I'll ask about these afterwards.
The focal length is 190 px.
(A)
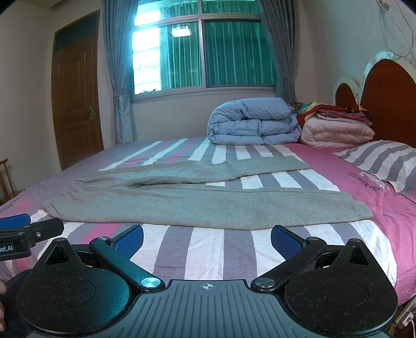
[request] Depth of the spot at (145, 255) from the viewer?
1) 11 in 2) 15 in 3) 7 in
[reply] 1)
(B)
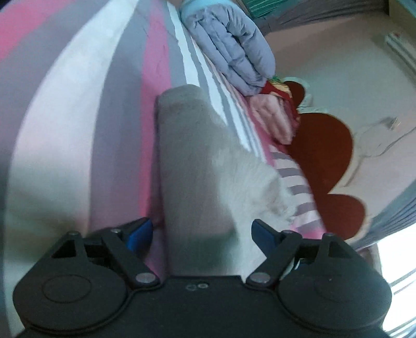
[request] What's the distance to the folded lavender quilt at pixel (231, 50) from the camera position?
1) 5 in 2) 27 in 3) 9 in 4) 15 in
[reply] 2)
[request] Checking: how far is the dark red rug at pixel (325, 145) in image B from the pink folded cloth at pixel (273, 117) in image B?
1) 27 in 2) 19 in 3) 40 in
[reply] 2)
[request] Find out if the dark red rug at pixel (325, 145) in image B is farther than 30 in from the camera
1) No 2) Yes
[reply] 2)
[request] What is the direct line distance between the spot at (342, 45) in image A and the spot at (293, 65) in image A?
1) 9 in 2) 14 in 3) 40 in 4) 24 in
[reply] 4)
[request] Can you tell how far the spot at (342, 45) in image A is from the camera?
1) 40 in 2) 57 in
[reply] 1)
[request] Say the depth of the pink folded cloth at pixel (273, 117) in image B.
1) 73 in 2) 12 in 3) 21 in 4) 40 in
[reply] 4)
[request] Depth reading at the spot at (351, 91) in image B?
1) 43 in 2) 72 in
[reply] 1)
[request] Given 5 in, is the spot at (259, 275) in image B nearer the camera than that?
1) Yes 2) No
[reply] 1)
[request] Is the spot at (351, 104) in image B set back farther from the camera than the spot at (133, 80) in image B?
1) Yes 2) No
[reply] 1)
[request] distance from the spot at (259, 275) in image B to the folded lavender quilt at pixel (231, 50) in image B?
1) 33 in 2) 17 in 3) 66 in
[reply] 1)
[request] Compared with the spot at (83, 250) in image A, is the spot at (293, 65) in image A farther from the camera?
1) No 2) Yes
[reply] 2)
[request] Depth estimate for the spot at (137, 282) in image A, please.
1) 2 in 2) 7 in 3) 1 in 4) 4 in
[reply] 1)
